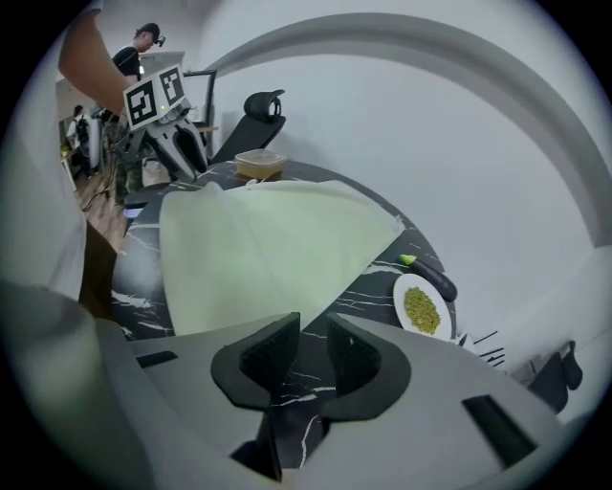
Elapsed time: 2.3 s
Query: Next, the distance between the table seen at 382,278 and the spot at 332,311. [cm] Reply in plain English.
Result: The table seen at 382,278 and the spot at 332,311 sit about 12.6cm from each other.
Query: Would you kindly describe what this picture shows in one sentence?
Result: A gripper's black jaws face a dark marbled table with a pale green cloth, a plate of food and a plastic container on it, while a person stands in the background.
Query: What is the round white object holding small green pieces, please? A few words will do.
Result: A white plate
Query: Compare the depth of the spot at 265,322 and the spot at 403,349. Which is farther? Reply in plain English.
Result: When the spot at 265,322 and the spot at 403,349 are compared by camera distance, the farther is the spot at 265,322.
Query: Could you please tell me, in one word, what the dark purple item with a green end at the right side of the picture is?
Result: Eggplant
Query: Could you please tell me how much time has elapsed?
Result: The elapsed time is 2.3 s.
